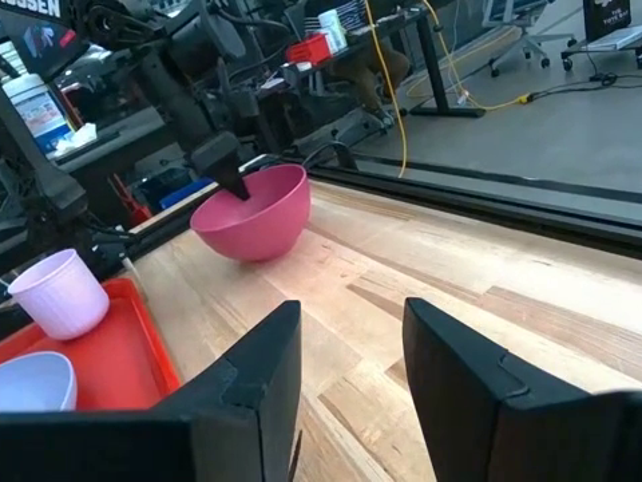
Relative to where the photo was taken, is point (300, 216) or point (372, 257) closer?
point (372, 257)

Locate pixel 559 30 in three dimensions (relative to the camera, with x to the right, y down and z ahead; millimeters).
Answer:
(2100, -1855, 3850)

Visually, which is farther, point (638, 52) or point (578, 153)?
point (638, 52)

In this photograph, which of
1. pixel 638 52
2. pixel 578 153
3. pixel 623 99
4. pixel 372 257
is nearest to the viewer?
pixel 372 257

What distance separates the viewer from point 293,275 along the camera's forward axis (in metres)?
0.474

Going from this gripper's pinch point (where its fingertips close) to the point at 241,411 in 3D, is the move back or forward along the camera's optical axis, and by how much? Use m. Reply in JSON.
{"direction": "back", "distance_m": 0.053}

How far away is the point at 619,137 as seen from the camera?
2399 millimetres

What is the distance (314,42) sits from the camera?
267.6 cm

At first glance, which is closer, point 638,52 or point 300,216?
point 300,216

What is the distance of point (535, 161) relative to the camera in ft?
8.262

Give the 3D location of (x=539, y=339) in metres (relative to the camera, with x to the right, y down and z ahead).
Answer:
(0.144, 0.065, 0.287)

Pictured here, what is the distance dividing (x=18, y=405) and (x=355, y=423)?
373 millimetres

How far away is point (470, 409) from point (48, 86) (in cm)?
140.2

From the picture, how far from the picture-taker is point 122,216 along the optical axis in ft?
3.337

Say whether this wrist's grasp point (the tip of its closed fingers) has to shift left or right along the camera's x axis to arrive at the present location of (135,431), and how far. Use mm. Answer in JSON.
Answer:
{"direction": "left", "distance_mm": 22}

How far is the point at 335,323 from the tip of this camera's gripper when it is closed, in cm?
27.4

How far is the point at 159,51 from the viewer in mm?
479

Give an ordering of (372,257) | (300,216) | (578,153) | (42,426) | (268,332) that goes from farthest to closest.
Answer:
(578,153) → (300,216) → (372,257) → (268,332) → (42,426)

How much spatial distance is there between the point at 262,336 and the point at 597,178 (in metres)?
2.501

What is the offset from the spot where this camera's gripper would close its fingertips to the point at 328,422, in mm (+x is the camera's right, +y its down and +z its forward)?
(-3, 104, 183)

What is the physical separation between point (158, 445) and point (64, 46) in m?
1.245

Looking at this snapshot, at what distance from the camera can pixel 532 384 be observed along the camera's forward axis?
0.207 feet

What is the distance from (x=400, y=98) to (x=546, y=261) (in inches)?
150.59

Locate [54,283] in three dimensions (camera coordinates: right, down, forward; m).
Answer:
(-0.318, 0.050, 0.504)

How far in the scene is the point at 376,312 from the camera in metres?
0.370

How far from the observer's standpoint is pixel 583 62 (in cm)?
361.2

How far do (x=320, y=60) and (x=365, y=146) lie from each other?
1162 millimetres
